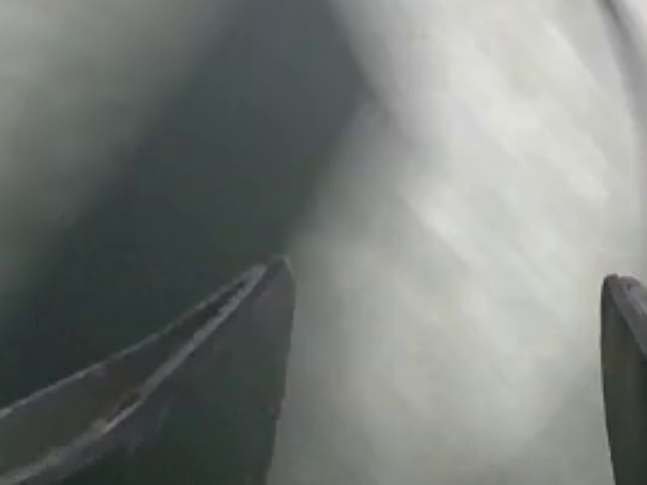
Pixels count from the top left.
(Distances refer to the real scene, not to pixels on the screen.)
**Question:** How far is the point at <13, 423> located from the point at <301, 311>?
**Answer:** The actual distance between the point at <13, 423> and the point at <301, 311> is close to 18.4 cm.

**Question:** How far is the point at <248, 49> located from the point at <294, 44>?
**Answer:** The actual distance between the point at <248, 49> and the point at <294, 44> is close to 1.5 cm.

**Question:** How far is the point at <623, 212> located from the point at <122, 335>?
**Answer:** The actual distance between the point at <623, 212> and the point at <122, 335> is close to 19.3 cm.

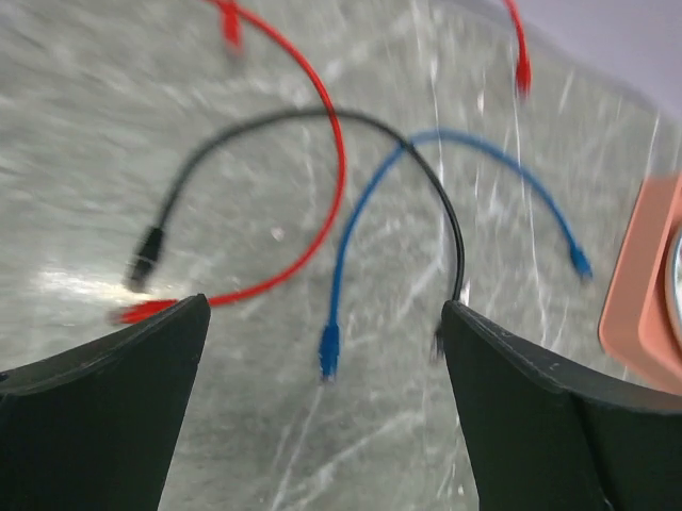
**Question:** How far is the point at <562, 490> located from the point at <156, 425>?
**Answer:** The actual distance between the point at <562, 490> and the point at <156, 425> is close to 9.5 cm.

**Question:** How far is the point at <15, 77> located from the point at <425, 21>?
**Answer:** The actual distance between the point at <15, 77> and the point at <425, 21> is close to 34.8 cm.

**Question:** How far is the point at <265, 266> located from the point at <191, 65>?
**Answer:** The actual distance between the point at <265, 266> and the point at <191, 65> is close to 16.4 cm.

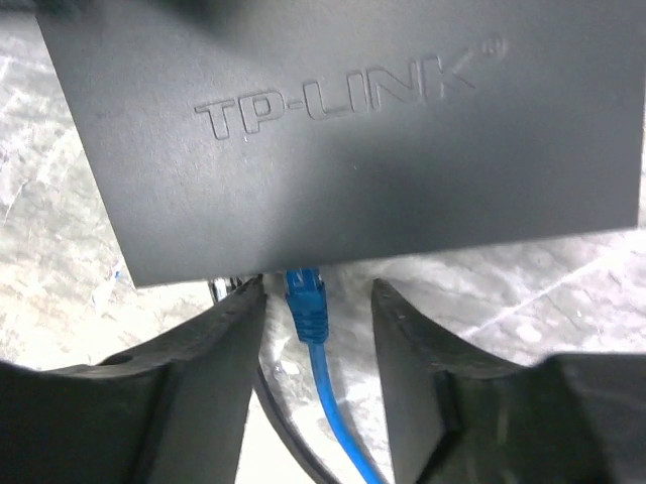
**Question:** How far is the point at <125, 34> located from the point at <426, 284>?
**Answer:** The actual distance between the point at <125, 34> and the point at <426, 284> is close to 12.7 cm.

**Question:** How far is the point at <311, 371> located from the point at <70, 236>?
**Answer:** The actual distance between the point at <311, 371> and the point at <70, 236> is close to 11.8 cm.

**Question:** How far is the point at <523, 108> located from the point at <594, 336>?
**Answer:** The actual distance between the point at <523, 108> and the point at <594, 336> is close to 9.8 cm.

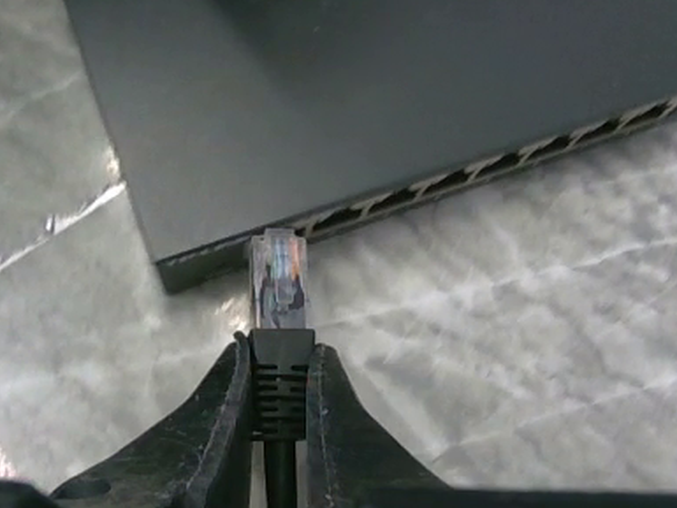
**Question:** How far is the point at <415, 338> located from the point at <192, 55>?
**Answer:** The actual distance between the point at <415, 338> and the point at <192, 55> is close to 8.5 cm.

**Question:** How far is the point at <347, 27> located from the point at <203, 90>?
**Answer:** The actual distance between the point at <347, 27> and the point at <203, 90> is close to 3.8 cm.

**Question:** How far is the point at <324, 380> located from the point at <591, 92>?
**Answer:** The actual distance between the point at <324, 380> and the point at <591, 92> is close to 10.0 cm.

